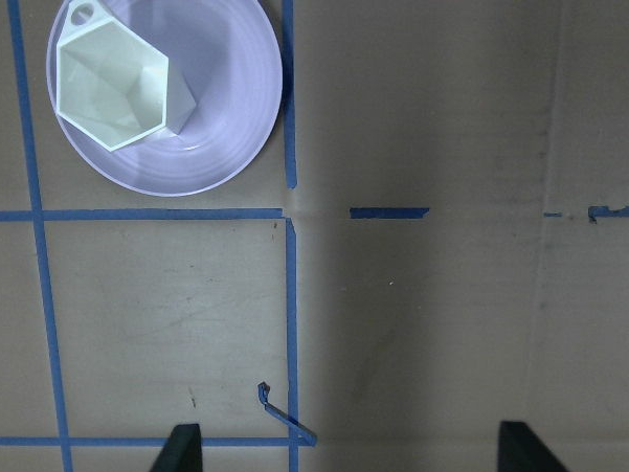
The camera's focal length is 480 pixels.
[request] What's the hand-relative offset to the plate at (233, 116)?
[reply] Left: 8.5 centimeters / up: 15.0 centimeters / forward: 28.9 centimeters
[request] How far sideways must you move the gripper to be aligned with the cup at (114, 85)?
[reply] Left: 18.0 centimeters
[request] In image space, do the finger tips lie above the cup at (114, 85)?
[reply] No
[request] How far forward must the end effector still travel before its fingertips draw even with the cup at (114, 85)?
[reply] Roughly 26.4 centimeters
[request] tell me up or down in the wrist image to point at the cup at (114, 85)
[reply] Up
